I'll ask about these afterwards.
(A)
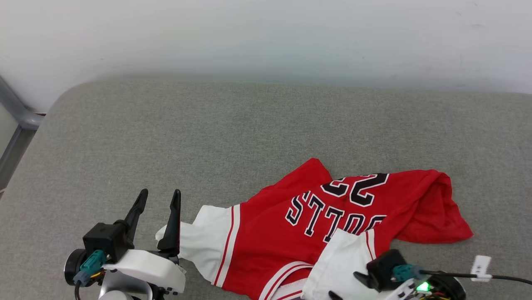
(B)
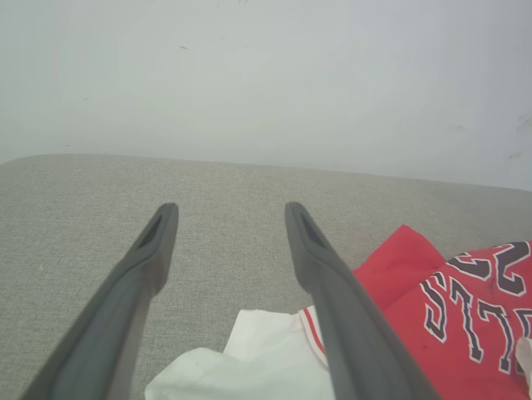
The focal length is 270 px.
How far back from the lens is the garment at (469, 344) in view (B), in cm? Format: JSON {"estimate_cm": 22.4}
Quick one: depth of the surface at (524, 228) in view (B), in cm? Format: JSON {"estimate_cm": 42.9}
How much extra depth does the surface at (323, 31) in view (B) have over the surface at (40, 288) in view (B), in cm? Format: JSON {"estimate_cm": 30.7}
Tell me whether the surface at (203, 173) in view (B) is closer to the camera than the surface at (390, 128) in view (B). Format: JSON {"estimate": true}
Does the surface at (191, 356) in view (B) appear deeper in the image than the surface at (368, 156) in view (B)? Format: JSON {"estimate": false}
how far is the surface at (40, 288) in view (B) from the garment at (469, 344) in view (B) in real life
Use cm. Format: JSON {"estimate_cm": 35.9}
